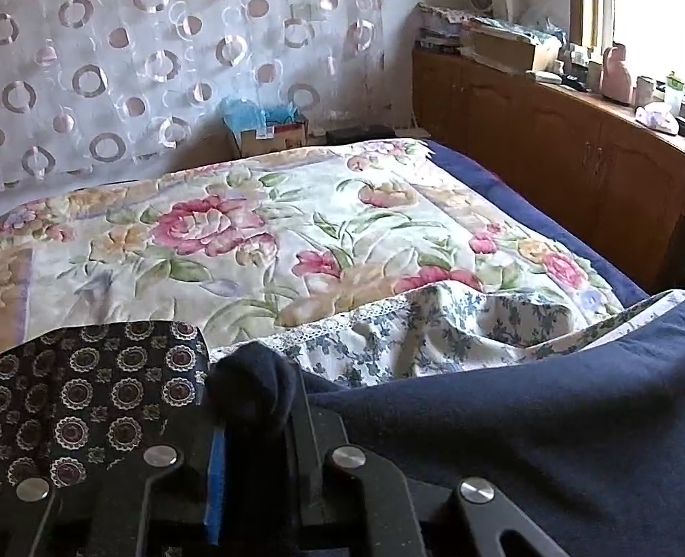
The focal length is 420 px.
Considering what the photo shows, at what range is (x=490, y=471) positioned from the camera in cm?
16.2

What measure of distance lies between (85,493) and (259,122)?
1.724 metres

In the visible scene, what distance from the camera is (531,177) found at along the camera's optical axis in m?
1.530

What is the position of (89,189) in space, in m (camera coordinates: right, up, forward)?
(-0.732, 0.268, 1.051)

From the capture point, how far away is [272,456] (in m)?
0.095

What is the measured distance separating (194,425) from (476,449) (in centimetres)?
13.1

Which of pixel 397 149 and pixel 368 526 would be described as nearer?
pixel 368 526

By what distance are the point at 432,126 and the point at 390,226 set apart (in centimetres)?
129.8

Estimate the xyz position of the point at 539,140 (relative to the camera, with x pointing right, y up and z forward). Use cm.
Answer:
(78.7, 51.6, 143.8)

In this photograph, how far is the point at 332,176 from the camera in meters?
1.115

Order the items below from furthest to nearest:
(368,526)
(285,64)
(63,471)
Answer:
1. (285,64)
2. (63,471)
3. (368,526)

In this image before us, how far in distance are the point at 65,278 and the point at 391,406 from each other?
2.592 feet

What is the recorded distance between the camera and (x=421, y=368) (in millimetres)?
574

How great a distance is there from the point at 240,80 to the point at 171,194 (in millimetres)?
881

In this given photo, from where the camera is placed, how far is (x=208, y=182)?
1079 mm

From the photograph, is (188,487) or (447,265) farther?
(447,265)

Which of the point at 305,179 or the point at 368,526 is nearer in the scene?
the point at 368,526

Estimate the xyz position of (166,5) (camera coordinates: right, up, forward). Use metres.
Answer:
(-0.643, 1.103, 1.308)

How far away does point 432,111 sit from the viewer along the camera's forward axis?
1.950 meters

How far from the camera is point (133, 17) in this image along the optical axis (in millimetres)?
1271

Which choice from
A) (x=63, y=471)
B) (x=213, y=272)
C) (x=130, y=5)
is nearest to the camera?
(x=63, y=471)

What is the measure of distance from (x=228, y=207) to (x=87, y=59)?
103.7cm

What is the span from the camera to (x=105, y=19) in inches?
47.82
